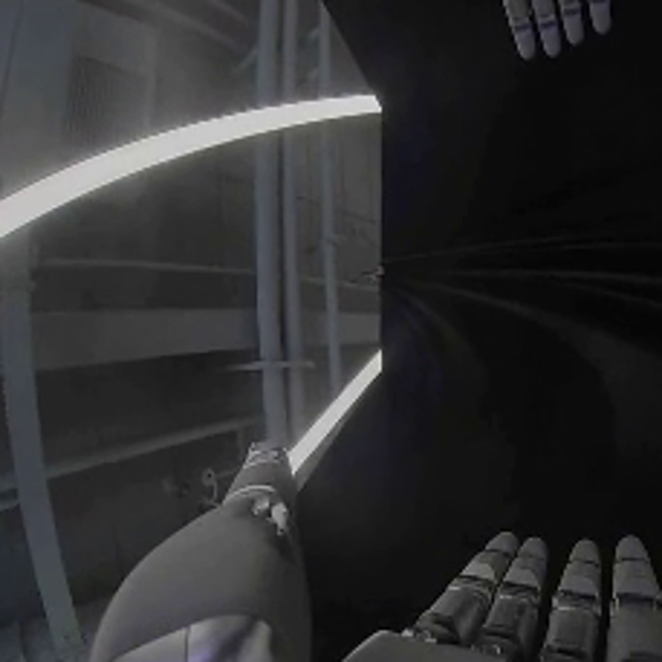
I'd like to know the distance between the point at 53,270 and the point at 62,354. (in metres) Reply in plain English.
That's roughly 0.37 m.

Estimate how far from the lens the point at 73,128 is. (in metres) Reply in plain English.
It's 1.97 m away.

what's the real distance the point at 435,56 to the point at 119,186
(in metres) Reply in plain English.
About 1.74 m apart.

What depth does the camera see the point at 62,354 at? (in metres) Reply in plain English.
It's roughly 1.78 m from the lens.

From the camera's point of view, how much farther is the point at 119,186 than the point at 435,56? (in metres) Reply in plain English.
The point at 119,186 is farther by 0.81 m.

